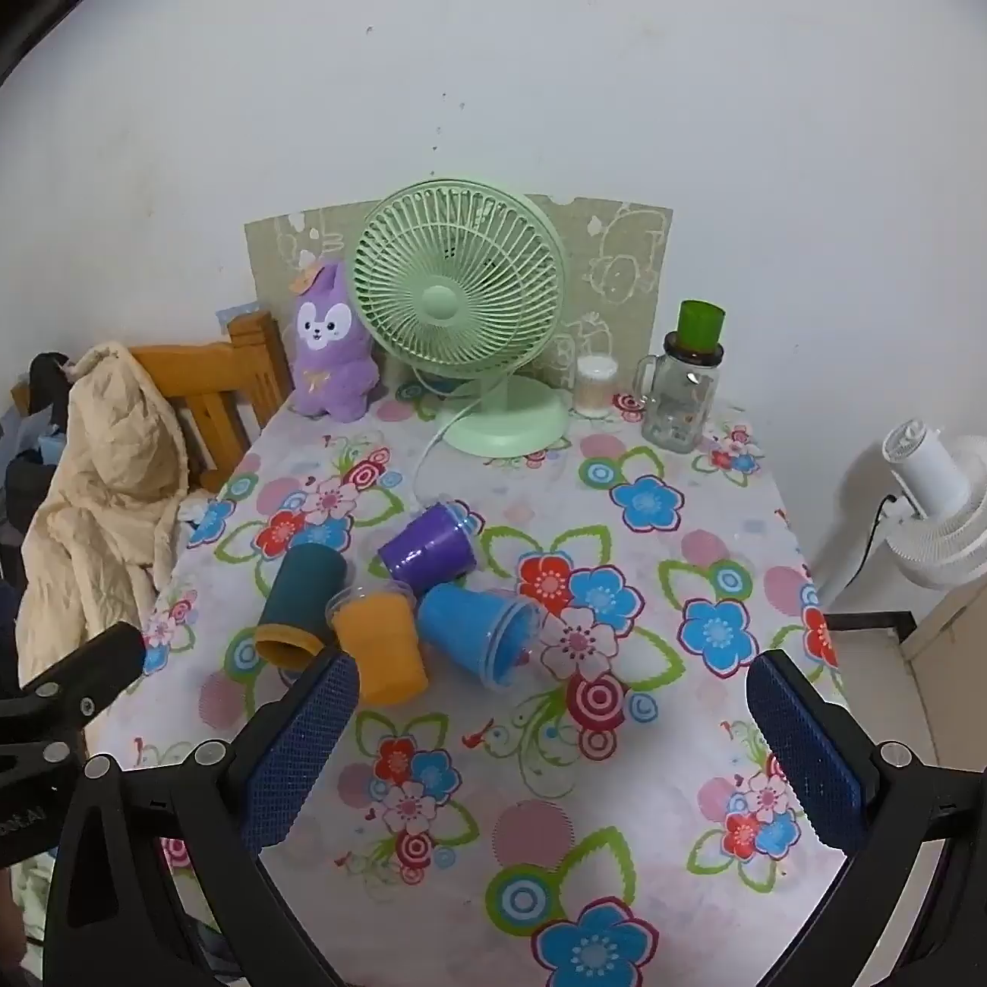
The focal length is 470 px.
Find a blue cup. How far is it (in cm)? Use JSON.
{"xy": [486, 632], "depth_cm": 32.6}
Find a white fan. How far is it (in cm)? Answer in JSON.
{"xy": [937, 553], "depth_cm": 54.8}
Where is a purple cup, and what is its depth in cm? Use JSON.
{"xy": [435, 550], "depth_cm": 38.8}
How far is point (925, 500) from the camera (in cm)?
56.9
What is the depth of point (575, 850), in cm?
27.2
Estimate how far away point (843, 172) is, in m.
0.403
